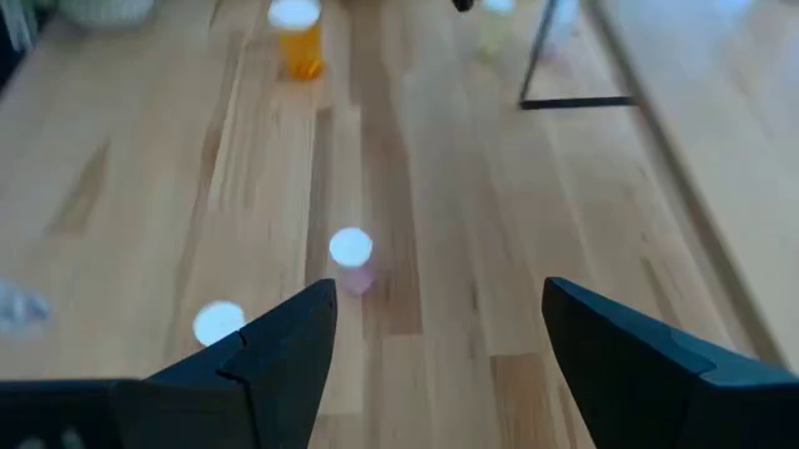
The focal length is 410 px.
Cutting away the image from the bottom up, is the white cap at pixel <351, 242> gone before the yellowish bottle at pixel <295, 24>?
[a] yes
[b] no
[a] yes
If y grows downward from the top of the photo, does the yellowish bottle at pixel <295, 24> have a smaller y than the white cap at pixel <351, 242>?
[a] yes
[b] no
[a] yes
